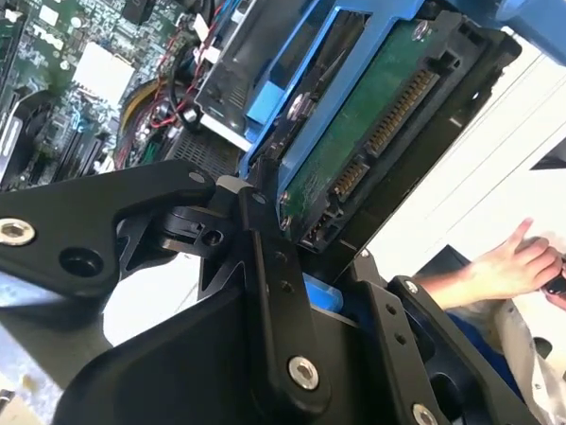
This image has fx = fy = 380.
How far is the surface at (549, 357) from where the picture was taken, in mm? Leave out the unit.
971
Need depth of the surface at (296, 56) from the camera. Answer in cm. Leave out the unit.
27.2
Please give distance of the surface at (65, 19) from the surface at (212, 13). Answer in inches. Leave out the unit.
5.7
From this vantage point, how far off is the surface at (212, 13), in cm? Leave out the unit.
30.7
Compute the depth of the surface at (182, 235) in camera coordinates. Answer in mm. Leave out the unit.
105
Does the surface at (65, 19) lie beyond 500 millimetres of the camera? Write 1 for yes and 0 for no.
0
